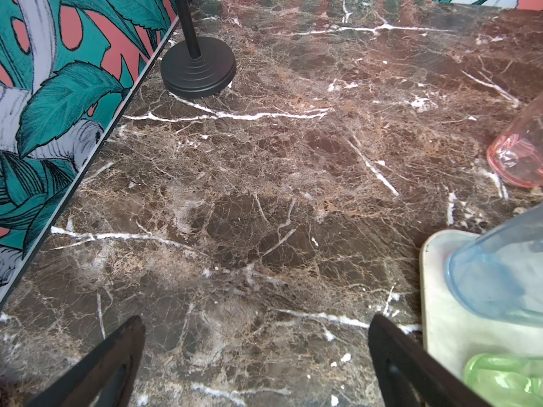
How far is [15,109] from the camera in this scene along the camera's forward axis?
0.747 feet

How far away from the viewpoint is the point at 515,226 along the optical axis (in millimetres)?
171

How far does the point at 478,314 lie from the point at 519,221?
91 millimetres

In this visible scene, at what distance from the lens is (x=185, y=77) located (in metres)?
0.315

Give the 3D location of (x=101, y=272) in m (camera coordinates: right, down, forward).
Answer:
(-0.175, 0.066, 0.225)

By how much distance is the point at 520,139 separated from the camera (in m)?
0.276

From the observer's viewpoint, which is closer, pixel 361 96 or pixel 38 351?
pixel 38 351

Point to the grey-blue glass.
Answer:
(516, 275)

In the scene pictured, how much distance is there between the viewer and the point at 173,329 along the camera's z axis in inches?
8.21

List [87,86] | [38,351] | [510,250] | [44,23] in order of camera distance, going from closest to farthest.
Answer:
1. [510,250]
2. [38,351]
3. [44,23]
4. [87,86]

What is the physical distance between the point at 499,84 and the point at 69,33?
57.8 cm

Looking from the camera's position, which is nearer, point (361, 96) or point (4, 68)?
point (4, 68)

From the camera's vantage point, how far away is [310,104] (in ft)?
1.049

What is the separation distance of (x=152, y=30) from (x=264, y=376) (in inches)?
21.48

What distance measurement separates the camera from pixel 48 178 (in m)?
0.280

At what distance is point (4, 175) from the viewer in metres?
0.232

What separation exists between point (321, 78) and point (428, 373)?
0.349 meters

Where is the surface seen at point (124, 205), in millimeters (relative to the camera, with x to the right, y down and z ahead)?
(-171, 2, 254)
